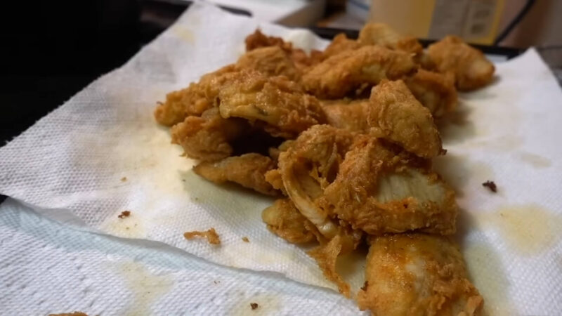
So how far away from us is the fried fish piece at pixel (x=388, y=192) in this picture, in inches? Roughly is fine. About 13 inches.
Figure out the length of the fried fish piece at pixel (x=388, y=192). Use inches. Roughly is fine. About 3 inches.
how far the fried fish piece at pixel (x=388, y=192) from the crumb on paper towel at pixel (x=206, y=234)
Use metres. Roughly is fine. About 0.08 metres.
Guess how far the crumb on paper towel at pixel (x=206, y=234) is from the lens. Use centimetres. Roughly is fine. About 32 centimetres.
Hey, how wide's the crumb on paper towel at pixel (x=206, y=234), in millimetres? About 5 millimetres.
